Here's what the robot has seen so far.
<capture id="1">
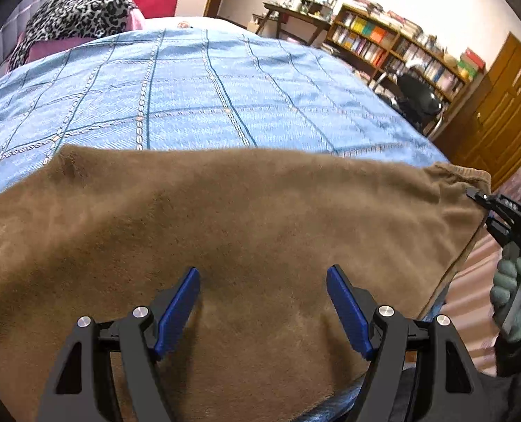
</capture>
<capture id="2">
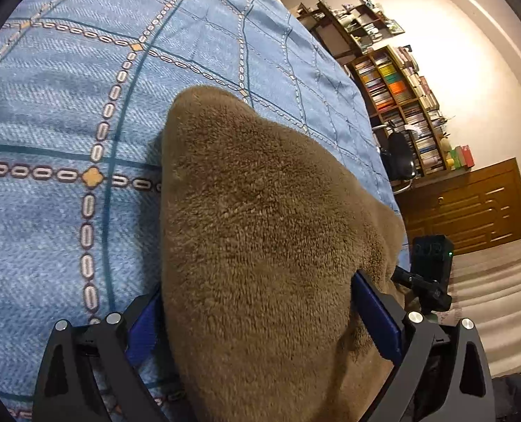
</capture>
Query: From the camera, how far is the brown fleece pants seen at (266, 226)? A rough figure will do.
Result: 9 centimeters
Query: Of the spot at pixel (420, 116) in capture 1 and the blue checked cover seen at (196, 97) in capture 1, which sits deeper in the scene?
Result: The spot at pixel (420, 116) in capture 1
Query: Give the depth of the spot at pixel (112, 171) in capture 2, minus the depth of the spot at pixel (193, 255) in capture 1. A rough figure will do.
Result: -3 centimeters
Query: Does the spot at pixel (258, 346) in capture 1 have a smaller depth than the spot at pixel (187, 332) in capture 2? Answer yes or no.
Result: No
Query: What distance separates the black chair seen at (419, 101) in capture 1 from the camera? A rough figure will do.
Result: 113 centimeters
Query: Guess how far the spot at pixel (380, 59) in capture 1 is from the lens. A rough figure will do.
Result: 151 centimeters
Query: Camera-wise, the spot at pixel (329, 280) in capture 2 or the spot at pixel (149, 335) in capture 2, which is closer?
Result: The spot at pixel (149, 335) in capture 2
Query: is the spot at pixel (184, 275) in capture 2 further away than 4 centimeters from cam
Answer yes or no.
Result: Yes
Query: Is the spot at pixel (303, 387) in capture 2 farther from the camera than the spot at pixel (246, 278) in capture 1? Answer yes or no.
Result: No
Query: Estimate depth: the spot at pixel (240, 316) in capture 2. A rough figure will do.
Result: 8 centimeters
